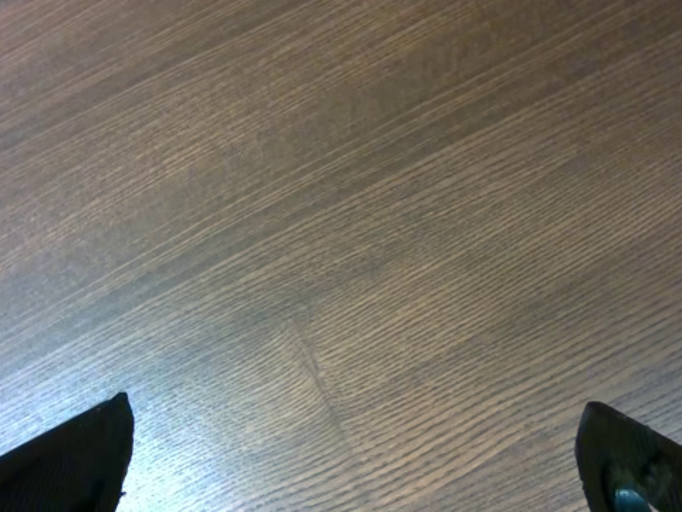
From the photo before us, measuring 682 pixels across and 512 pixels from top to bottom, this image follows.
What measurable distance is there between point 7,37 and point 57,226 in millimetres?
140

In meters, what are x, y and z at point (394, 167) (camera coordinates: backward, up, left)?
(-0.240, 0.046, -0.028)

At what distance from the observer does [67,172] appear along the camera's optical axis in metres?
0.274

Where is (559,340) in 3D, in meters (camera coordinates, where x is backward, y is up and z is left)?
(-0.209, -0.039, -0.101)

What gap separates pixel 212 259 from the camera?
0.811ft

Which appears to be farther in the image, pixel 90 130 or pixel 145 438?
pixel 90 130

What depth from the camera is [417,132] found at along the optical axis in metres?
0.241

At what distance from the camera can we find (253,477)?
0.221 meters

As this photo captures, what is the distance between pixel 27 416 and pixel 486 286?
0.248m

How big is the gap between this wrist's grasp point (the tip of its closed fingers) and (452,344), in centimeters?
13.2

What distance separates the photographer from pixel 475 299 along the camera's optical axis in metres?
0.219

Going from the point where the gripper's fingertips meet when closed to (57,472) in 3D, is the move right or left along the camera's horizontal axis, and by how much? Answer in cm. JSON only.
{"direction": "left", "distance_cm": 4.7}

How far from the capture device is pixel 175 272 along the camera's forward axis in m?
0.250

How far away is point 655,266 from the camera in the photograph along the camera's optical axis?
0.681 feet

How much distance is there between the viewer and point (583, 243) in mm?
215

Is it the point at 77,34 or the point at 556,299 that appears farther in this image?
the point at 77,34

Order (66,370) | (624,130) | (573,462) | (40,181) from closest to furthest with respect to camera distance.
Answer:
(573,462), (624,130), (66,370), (40,181)

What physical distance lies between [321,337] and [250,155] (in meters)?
0.107

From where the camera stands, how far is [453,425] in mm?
210

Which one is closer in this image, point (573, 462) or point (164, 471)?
point (573, 462)

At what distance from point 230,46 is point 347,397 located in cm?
20.9

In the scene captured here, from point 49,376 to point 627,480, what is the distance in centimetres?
27.1

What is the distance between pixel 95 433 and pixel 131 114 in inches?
9.33

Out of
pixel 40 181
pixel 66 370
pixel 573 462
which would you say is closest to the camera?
pixel 573 462

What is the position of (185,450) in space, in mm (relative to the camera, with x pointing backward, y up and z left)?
(-230, -96, 77)

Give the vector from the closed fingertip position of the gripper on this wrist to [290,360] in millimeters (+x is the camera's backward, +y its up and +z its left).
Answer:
(-134, -17, 27)

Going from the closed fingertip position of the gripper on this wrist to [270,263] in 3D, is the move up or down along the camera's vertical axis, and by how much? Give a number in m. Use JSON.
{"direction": "up", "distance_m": 0.030}
